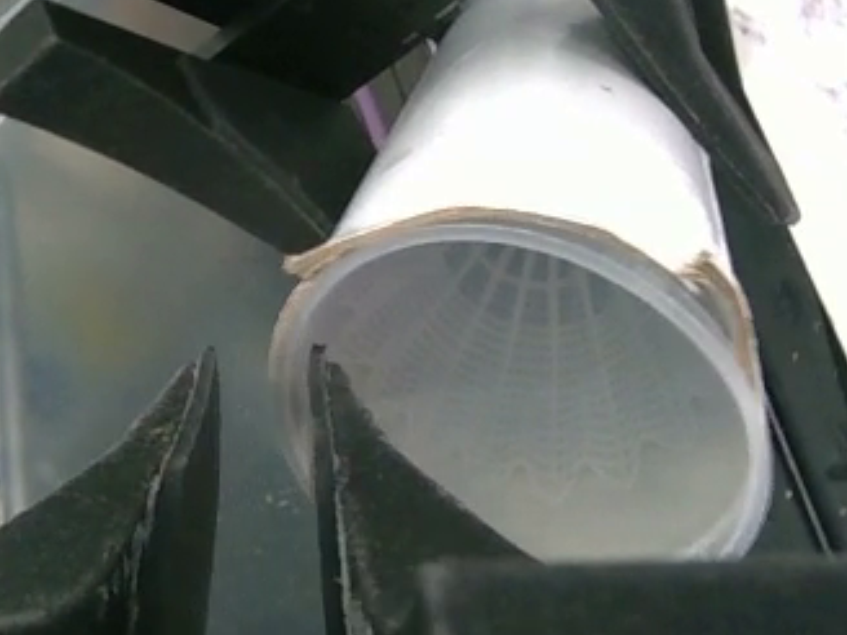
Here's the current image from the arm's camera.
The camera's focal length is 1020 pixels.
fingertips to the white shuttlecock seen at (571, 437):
0.05 m
